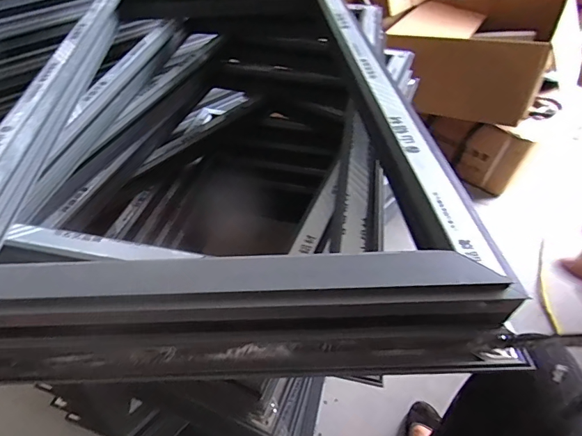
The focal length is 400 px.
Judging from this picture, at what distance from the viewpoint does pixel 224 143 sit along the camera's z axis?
4.090 ft

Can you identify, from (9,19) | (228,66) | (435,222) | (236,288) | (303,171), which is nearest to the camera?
(236,288)

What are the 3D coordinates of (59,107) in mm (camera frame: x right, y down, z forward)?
(-340, -163, 551)

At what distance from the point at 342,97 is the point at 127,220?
63.8 centimetres

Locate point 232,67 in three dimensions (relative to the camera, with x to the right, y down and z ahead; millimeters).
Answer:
(-175, -434, 1156)

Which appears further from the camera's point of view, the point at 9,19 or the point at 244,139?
the point at 244,139

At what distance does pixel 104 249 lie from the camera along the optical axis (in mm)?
409

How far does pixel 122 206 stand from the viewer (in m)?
0.86

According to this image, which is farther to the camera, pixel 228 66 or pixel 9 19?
pixel 228 66

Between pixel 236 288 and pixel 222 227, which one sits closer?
pixel 236 288

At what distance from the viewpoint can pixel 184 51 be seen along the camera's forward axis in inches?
41.45

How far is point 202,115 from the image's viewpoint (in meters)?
1.22

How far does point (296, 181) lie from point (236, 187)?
0.20 meters

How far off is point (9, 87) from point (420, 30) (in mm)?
1455

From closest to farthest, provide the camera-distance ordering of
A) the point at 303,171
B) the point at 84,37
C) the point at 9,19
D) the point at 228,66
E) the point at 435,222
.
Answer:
the point at 435,222, the point at 84,37, the point at 9,19, the point at 228,66, the point at 303,171

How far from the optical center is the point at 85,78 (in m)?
0.65

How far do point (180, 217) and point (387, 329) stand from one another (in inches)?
41.19

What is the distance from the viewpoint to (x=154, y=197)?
0.98 m

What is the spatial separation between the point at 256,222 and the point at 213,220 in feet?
0.48

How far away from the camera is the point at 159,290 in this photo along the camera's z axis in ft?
0.95

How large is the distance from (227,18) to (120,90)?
437 millimetres

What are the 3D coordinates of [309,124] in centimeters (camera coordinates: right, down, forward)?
(4.7, -27.8, 121.8)

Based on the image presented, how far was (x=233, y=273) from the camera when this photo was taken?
30.2 centimetres
